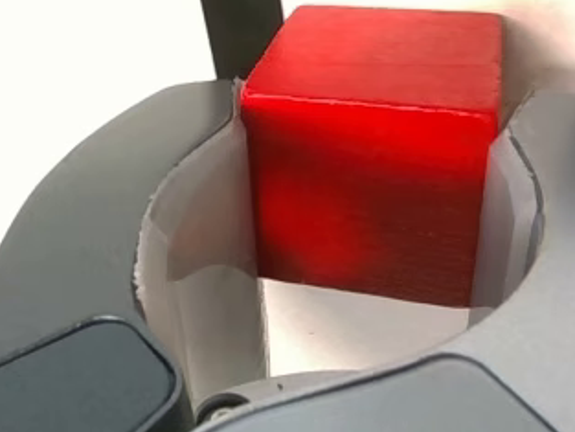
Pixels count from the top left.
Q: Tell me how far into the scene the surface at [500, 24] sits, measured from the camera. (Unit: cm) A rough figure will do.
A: Estimated at 13 cm.
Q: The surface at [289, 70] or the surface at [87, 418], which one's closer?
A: The surface at [87, 418] is closest.
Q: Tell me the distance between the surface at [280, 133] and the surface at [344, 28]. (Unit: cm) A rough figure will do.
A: My estimate is 3 cm.
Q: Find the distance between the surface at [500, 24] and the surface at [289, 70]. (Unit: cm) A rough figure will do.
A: My estimate is 4 cm.
